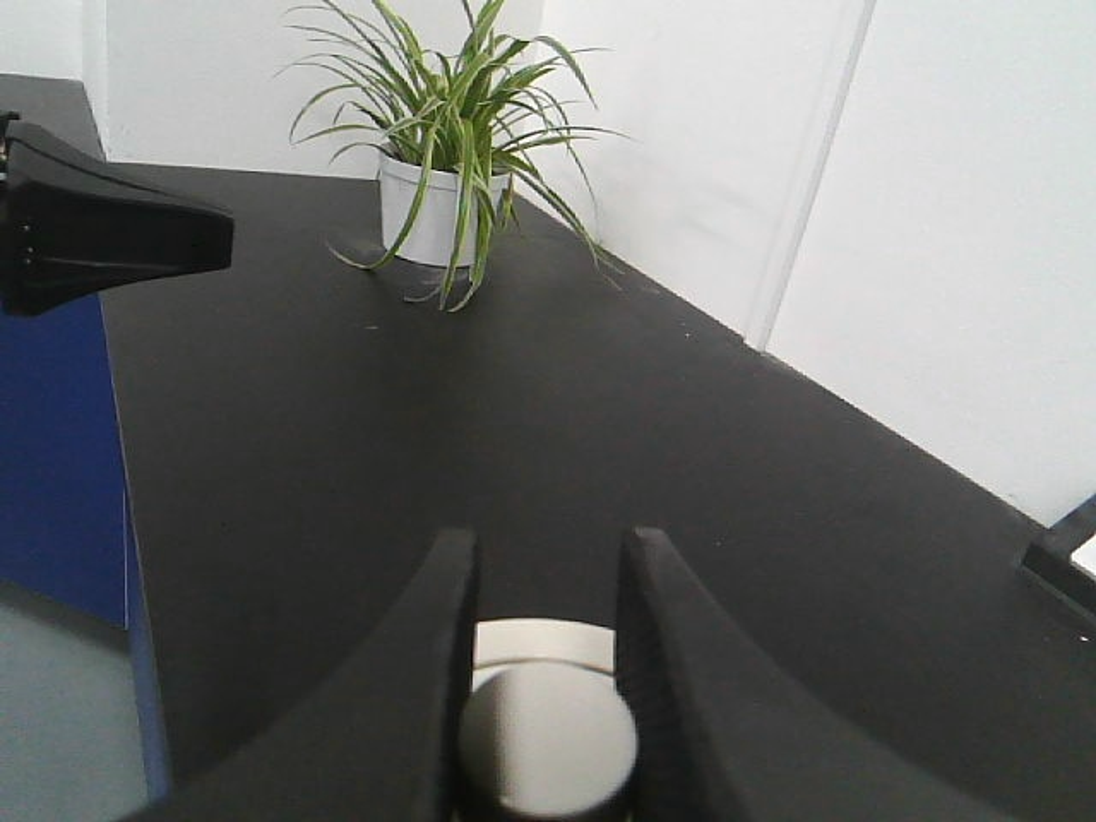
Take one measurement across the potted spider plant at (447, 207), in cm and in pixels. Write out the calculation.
Actual span ≈ 30.1 cm
Opposite edges: (447, 55), (447, 307)
Span in pixels = 307 - 55 = 252 px
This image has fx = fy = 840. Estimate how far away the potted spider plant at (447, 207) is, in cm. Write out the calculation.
Distance = focal length * actual span / span in pixels = 840 * 30.1 / 252 = 100.3 cm
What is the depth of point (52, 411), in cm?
120.9
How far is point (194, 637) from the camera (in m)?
0.46
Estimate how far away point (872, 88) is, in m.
0.91
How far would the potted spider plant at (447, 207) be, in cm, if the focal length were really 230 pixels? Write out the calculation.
Distance = focal length * actual span / span in pixels = 230 * 30.1 / 252 = 27.5 cm
